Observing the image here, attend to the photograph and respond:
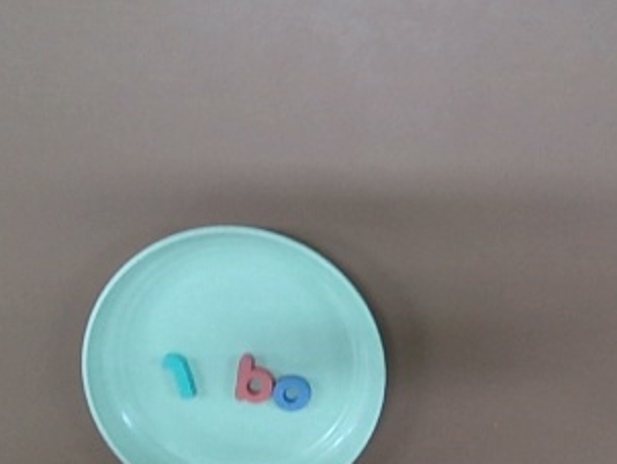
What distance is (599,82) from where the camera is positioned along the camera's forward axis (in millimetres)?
491

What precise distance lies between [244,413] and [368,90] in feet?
0.766

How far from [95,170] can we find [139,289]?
8.2cm

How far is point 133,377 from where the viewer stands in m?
0.545

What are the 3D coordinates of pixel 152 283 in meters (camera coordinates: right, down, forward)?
(-0.101, 0.034, 0.532)

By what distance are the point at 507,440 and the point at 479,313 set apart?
0.095m

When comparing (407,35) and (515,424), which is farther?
(515,424)

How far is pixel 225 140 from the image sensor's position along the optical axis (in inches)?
20.48

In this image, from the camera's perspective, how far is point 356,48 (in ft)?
1.646

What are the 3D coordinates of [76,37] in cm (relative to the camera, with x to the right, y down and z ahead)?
(-14.4, -12.2, 51.7)

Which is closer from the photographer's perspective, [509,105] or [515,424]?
[509,105]

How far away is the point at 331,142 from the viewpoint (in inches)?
20.24

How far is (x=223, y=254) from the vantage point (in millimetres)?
526

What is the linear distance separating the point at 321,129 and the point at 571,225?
17.5 cm

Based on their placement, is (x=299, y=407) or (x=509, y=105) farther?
(x=299, y=407)

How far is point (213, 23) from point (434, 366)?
0.877 ft

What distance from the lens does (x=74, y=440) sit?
56.9 centimetres

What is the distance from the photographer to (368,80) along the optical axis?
50.4cm

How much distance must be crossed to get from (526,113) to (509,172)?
0.039 metres

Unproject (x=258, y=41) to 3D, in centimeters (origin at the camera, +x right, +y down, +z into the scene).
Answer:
(-3.0, -11.9, 50.7)

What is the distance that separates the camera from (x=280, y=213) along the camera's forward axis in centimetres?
52.6
